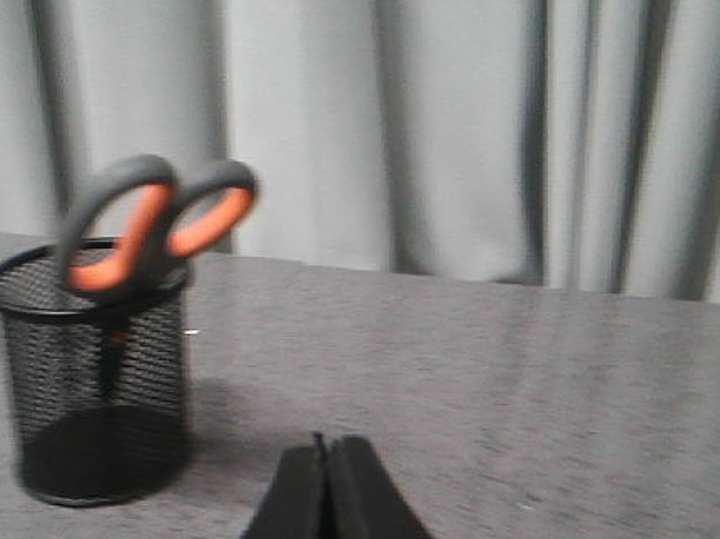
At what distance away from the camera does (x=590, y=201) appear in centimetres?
58.5

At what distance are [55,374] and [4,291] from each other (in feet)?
0.184

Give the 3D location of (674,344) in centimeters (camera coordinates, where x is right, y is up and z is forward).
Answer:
(19.5, -4.7, 51.8)

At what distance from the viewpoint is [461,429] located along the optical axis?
1.391ft

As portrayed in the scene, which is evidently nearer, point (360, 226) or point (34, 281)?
point (34, 281)

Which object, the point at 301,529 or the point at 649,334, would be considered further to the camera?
the point at 649,334

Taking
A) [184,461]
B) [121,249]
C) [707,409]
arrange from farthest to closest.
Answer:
[707,409], [184,461], [121,249]

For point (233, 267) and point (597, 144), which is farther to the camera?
point (233, 267)

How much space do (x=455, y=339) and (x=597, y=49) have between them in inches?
8.38

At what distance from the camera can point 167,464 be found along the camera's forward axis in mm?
372

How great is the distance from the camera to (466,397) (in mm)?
453

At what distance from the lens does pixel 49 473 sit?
353 mm

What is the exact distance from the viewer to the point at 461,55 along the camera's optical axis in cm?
58.9

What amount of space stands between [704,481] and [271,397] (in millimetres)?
219

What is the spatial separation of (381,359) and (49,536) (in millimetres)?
218

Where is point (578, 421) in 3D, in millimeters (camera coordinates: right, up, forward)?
(114, -80, 433)

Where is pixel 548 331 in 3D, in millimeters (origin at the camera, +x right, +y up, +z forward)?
(122, -40, 533)

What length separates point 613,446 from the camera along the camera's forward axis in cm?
41.2

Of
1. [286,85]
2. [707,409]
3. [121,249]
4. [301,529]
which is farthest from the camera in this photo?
[286,85]

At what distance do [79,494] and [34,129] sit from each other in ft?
1.331

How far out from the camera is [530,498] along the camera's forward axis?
372 mm

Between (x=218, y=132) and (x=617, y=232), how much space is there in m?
0.318

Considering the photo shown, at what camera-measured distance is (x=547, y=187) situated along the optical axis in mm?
612
